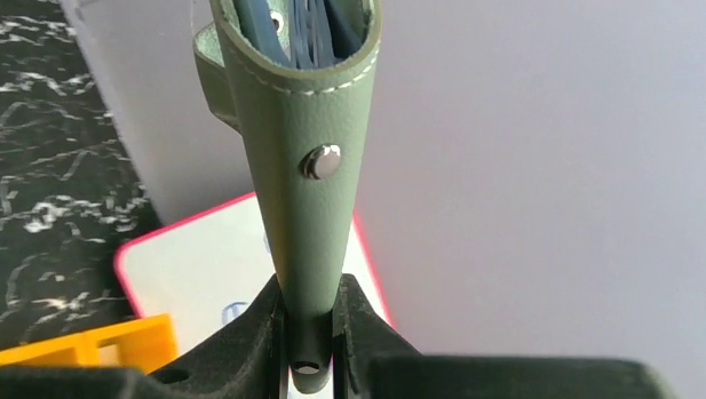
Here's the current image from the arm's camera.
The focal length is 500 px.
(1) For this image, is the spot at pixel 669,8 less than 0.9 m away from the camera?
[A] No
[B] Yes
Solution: [B] Yes
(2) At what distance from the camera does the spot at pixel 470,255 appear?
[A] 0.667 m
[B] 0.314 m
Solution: [A] 0.667 m
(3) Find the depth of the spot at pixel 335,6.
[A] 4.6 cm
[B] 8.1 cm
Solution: [B] 8.1 cm
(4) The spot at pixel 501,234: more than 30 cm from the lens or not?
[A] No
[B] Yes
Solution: [B] Yes
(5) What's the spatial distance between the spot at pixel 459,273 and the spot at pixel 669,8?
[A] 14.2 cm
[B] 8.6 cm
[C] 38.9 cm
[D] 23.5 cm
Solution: [C] 38.9 cm
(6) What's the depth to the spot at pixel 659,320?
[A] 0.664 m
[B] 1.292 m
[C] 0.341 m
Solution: [A] 0.664 m
